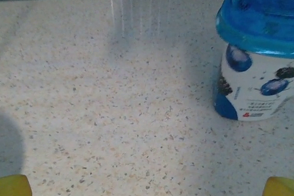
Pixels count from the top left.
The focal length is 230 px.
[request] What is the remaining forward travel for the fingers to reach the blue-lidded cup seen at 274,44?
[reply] 81mm
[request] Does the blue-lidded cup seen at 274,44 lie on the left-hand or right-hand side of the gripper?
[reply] right
